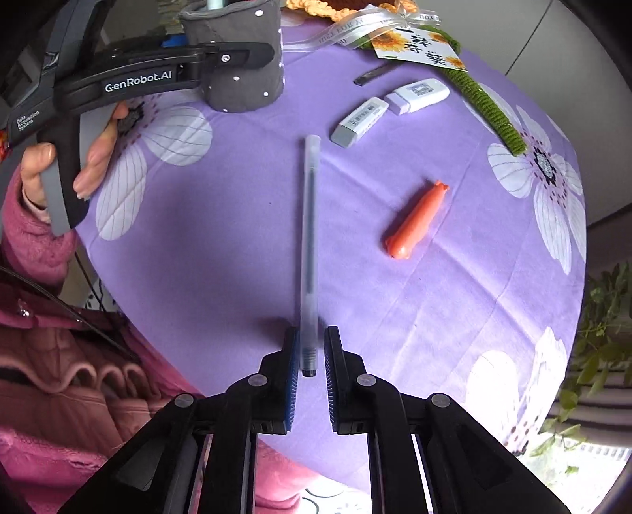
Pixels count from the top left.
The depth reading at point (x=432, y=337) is 132 mm.
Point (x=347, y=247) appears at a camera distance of 141 mm.
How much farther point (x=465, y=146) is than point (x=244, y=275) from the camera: 31 mm.
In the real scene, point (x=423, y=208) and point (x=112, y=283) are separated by 219 mm, point to point.
